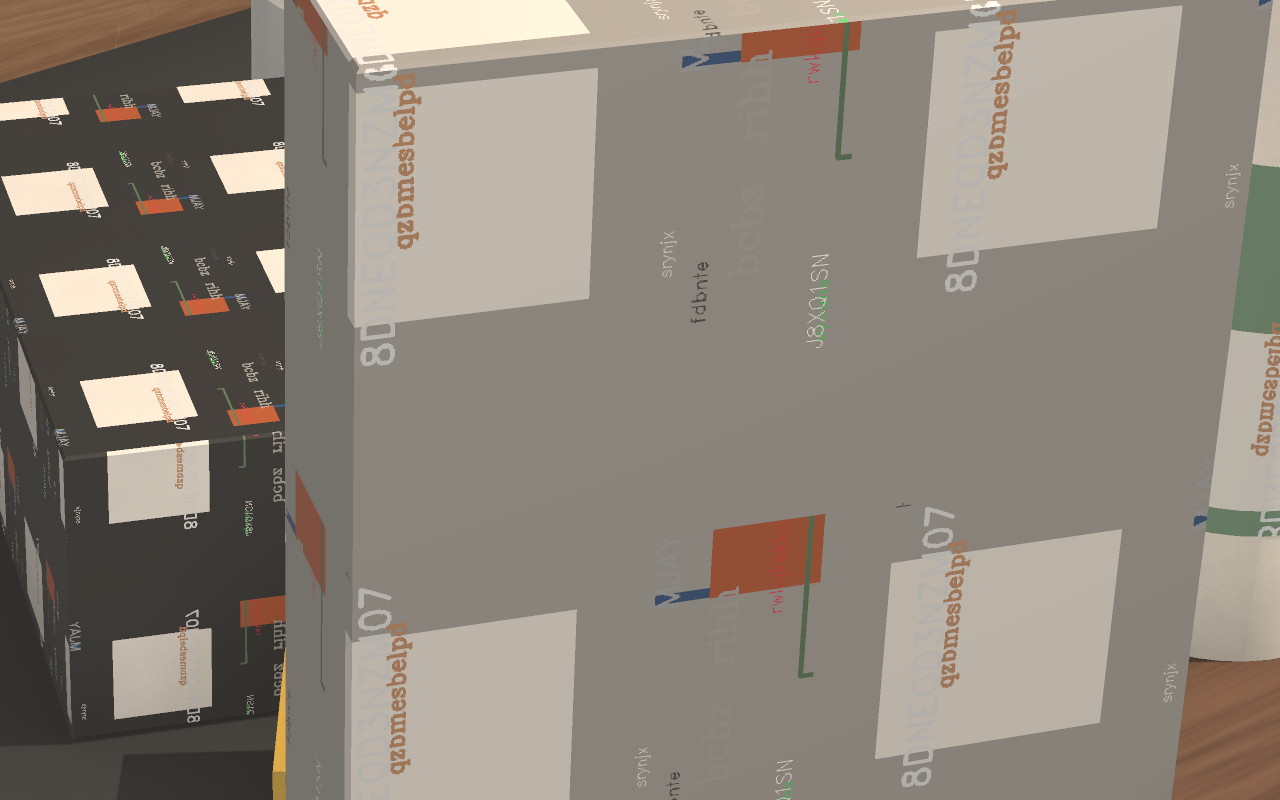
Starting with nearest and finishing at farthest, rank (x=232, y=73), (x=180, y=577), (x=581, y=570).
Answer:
(x=581, y=570), (x=180, y=577), (x=232, y=73)

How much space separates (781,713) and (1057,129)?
0.143 m

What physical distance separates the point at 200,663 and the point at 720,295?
0.289 meters

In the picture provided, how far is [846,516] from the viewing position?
87.1 cm

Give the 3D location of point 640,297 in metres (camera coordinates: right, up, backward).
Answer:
(0.000, 0.020, -0.827)

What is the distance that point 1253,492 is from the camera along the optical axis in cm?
110.3

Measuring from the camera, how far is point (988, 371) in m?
0.864

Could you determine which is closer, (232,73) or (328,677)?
(328,677)

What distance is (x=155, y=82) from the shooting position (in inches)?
55.85

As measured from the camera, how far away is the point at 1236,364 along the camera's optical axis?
1085 mm

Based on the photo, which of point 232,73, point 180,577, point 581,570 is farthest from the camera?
point 232,73

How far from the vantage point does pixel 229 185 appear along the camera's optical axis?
1165mm

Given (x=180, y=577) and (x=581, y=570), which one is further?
(x=180, y=577)

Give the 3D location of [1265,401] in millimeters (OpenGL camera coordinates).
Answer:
(164, 0, -1090)

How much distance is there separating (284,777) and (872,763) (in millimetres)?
153

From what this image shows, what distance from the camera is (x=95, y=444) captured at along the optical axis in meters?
1.039

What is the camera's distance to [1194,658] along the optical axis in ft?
3.710

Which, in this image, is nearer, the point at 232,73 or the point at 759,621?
the point at 759,621

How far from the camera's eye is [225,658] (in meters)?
1.077

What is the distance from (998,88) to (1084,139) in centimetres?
2.4

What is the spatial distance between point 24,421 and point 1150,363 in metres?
0.346

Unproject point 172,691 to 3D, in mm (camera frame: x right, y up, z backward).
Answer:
(-121, -76, -1077)
